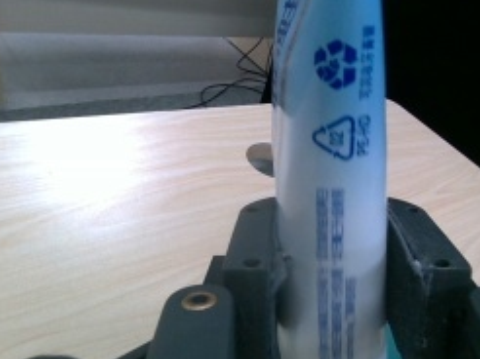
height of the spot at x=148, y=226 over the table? 0.000 m
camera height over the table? 0.201 m
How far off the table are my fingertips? 0.130 m
